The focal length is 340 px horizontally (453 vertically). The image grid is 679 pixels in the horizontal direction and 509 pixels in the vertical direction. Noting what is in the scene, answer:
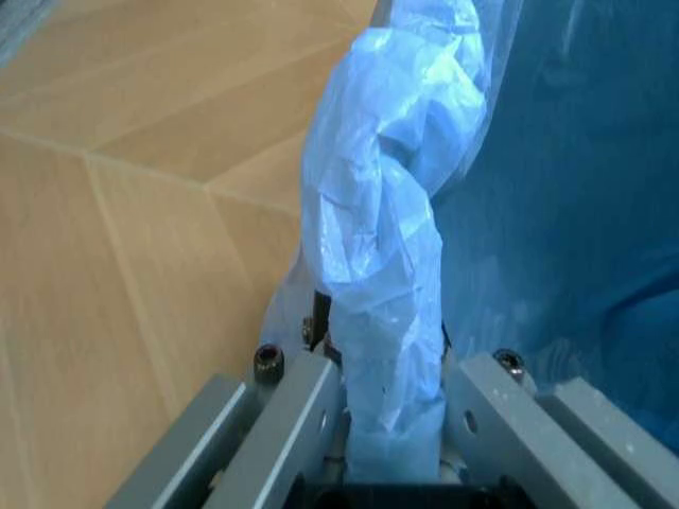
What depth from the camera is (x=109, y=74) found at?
61.9cm

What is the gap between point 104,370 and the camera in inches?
15.81

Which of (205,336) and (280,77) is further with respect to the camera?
(280,77)

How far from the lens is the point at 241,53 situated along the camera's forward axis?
0.69 m

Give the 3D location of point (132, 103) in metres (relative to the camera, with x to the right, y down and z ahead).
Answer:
(-0.360, -0.202, 0.599)

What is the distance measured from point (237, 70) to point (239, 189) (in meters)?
0.23

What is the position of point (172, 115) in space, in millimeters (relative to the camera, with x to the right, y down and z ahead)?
(-288, -186, 599)

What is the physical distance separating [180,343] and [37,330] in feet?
0.54

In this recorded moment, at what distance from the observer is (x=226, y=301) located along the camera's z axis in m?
0.46

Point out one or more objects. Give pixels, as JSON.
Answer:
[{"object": "crinkly light-blue bag", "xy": [382, 266]}]

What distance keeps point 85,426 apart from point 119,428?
3.5 cm

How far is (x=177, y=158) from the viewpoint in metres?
0.56

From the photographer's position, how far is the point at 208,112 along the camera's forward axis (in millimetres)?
612

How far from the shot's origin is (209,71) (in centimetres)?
65.8

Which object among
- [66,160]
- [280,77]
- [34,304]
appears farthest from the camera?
[280,77]

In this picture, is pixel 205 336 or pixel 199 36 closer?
pixel 205 336

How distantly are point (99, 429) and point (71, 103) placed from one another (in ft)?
1.44

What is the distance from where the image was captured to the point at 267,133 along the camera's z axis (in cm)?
61.1
